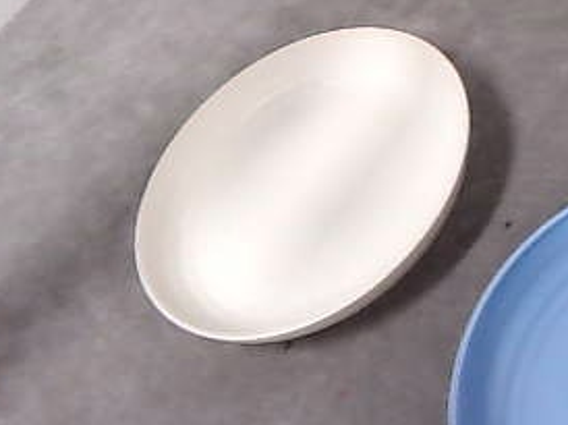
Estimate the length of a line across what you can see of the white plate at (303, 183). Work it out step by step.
True size: about 19.6 cm
Opposite edges: (170, 321), (440, 51)
Size in the image = sqrt((440 - 170)^2 + (321 - 51)^2) = 382 px
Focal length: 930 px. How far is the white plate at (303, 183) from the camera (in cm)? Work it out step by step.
Depth = focal length * true size / size in the image = 930 * 19.6 / 382 = 47.7 cm
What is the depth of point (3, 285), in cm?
59.5
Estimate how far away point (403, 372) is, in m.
0.41
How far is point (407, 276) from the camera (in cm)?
44.7
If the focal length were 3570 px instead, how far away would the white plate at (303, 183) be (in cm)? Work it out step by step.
Depth = focal length * true size / size in the image = 3570 * 19.6 / 382 = 183.2 cm
